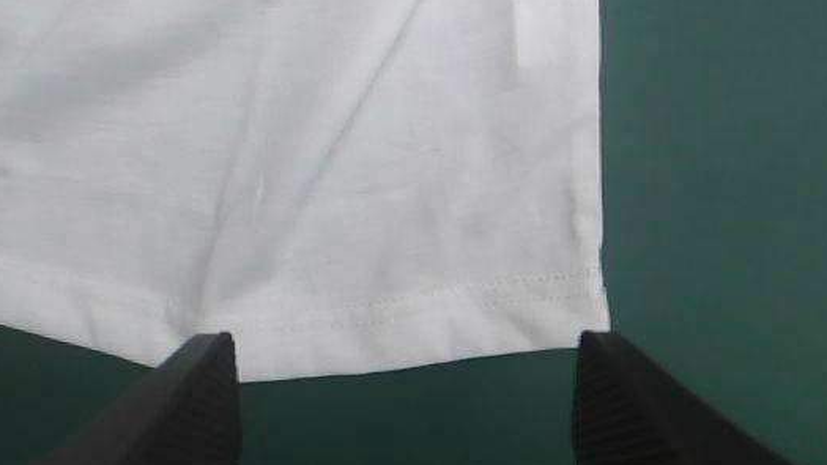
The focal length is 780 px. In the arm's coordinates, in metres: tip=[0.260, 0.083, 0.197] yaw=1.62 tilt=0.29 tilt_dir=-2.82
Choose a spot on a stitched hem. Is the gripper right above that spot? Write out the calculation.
Stitched hem: pixel (410, 300)
Where the gripper would land: (425, 260)
Error right in the image ≈ -0.005 m
Error up in the image ≈ -0.013 m
Image right, in the arm's axes = (cos(yaw), sin(yaw)) = (cos(1.62), sin(1.62)) = (-0.049, 0.999)
Image up, in the arm's axes = (-sin(yaw), cos(yaw)) = (-0.999, -0.049)
Move = error right · image right + error up · image up = -0.005 · (-0.049, 0.999) + (-0.013) · (-0.999, -0.049) = (0.013, -0.004) m
New position = tip + move = (0.260, 0.083) + (0.013, -0.004) = (0.273, 0.079) m
Length of the move = √(0.013² + (-0.004)²) = 0.014 m
Lined up (within 0.02 m)? 0.014 < 0.02, so yes
